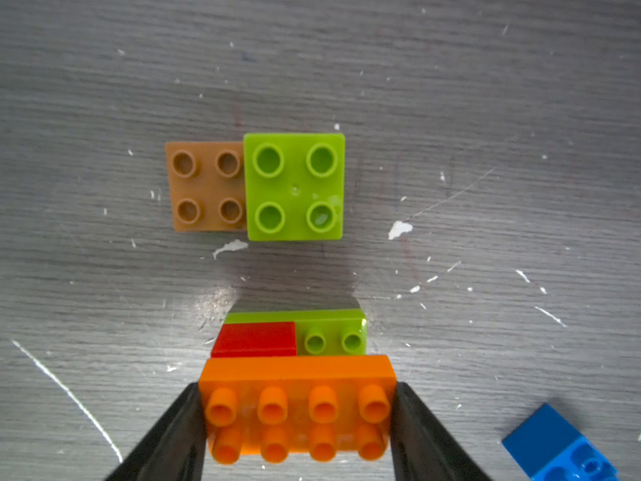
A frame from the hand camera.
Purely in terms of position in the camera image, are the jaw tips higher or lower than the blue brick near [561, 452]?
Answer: Higher.
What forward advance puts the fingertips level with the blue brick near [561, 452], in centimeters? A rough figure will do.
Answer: About 1 cm.
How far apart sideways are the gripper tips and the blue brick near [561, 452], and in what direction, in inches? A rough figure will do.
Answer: 5 in to the right.
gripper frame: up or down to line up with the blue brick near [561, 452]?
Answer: Down.
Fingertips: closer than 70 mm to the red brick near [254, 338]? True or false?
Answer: True.
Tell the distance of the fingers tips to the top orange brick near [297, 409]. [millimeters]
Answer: About 9 mm.
